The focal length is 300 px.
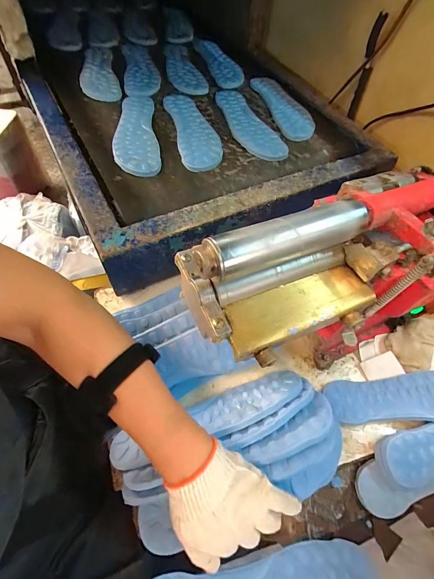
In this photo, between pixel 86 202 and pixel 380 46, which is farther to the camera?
pixel 380 46

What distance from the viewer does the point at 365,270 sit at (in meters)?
0.304

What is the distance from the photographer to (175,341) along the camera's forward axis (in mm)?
413

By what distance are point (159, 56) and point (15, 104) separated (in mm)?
1305

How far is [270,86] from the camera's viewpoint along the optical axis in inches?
27.69

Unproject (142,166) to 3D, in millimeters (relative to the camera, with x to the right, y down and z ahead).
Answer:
(-124, -206, 507)

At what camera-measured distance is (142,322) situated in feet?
1.402

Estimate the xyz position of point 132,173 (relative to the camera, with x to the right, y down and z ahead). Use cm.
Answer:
(-14.1, -19.5, 51.1)

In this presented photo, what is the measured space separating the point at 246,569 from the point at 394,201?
1.344ft

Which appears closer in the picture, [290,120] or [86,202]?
[86,202]

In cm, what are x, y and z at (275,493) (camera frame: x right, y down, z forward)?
(6.0, 21.1, 31.4)

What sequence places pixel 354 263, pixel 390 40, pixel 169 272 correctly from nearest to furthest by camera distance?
pixel 354 263
pixel 169 272
pixel 390 40

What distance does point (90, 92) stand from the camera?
623 mm

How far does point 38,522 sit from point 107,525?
0.074m

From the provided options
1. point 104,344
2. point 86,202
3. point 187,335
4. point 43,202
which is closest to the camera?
point 104,344

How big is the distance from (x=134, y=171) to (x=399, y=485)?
1.935 feet

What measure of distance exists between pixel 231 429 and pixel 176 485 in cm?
10.2

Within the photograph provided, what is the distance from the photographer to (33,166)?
121.1 cm

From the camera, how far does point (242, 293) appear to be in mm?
292

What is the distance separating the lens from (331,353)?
0.465 meters

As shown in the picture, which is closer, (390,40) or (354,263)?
(354,263)

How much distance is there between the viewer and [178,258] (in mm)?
301

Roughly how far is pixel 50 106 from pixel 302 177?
0.493m
